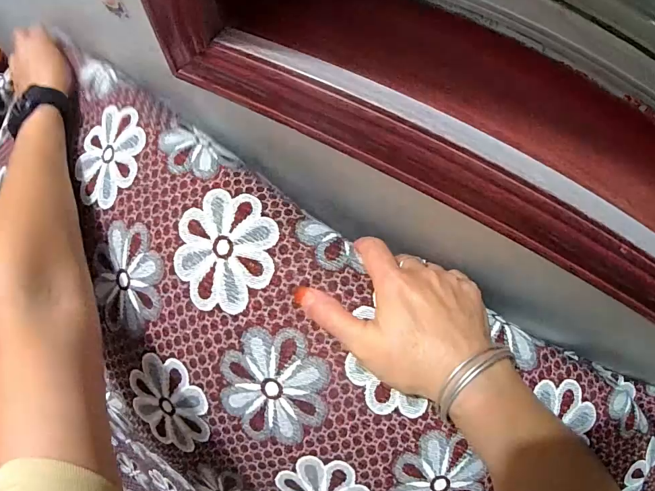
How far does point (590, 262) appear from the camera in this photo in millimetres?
200

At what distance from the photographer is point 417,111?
19.2 centimetres

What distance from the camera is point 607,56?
0.580ft

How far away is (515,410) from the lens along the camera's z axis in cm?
22.2

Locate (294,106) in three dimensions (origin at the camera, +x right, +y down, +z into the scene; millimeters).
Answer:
(-19, -80, 229)

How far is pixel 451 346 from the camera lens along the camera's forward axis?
0.771 ft

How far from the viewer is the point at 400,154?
21.7cm

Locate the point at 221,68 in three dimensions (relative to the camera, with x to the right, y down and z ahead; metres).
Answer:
(-0.066, -0.109, 0.235)

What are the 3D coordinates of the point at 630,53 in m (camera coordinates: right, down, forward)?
(0.168, -0.100, 0.163)

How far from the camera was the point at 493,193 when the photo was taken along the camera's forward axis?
0.20 m

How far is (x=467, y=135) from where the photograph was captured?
188mm

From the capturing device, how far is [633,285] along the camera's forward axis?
0.624 ft

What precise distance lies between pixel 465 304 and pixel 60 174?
1.047 ft
